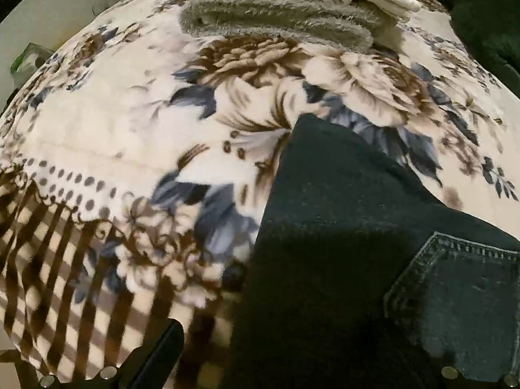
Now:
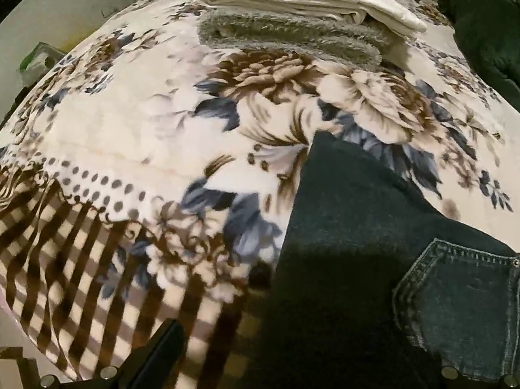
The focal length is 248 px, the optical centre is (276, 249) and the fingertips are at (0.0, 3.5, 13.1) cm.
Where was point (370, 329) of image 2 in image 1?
[362, 326]
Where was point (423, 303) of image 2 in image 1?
[422, 303]
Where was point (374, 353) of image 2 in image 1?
[367, 353]
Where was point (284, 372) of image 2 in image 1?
[266, 375]
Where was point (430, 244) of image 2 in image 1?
[429, 239]
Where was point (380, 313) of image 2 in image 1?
[373, 309]
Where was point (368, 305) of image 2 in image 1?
[360, 300]
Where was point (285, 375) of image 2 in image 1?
[267, 378]
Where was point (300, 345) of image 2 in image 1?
[283, 344]
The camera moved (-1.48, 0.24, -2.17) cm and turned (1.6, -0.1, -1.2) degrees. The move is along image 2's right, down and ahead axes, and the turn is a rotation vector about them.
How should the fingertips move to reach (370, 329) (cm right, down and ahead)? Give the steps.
In image 1: (362, 326)
Lens distortion: too large to triangulate
Depth by eye ≈ 15.4 cm
Right of the camera ≈ 6.4 cm
Down from the camera ≈ 5.4 cm
Offset = (right, down, depth) − fingertips = (6.4, 5.4, 15.4) − (0.0, 3.5, 13.1) = (6.4, 1.9, 2.3) cm
Would the fingertips close on that exact spot? no
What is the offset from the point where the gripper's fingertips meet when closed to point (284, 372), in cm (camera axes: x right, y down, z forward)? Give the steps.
In image 1: (266, 375)
Lens distortion: too large to triangulate
Depth by eye ≈ 14.8 cm
Right of the camera ≈ 0.5 cm
Down from the camera ≈ 8.1 cm
Offset = (right, down, depth) − fingertips = (0.5, 8.1, 14.8) − (0.0, 3.5, 13.1) = (0.5, 4.6, 1.7) cm
Would the fingertips close on that exact spot? no
